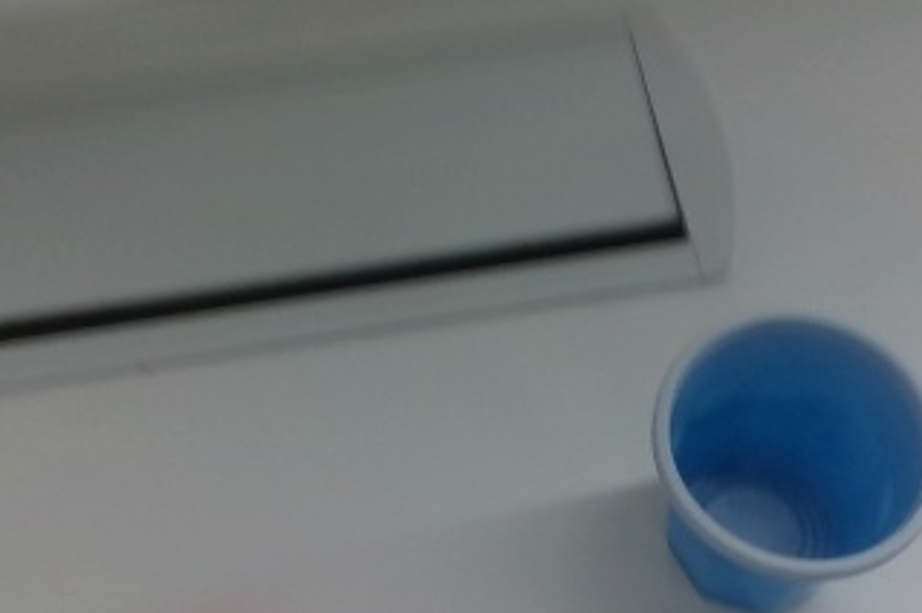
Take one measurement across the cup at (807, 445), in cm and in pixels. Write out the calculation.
Actual span ≈ 7.1 cm
Edge pixels: (667, 516), (918, 390)
Apparent span = sqrt((918 - 667)^2 + (516 - 390)^2) = 281 px
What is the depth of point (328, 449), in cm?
41.6
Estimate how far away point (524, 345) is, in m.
0.431
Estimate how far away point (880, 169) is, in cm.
45.8
